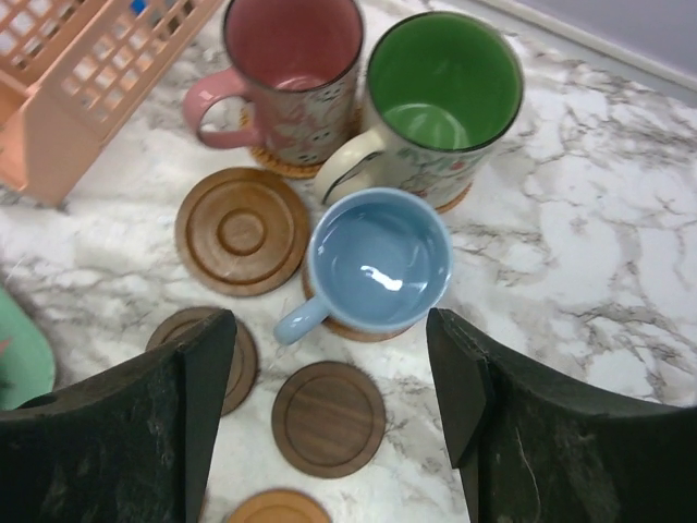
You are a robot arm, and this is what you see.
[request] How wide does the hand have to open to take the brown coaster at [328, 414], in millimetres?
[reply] 89 mm
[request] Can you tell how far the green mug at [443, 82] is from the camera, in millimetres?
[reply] 332 mm
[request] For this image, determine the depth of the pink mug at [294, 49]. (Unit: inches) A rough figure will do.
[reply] 12 in
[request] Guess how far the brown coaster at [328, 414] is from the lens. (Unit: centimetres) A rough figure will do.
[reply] 34 cm
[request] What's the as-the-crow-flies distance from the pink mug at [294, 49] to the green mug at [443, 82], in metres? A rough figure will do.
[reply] 0.12 m
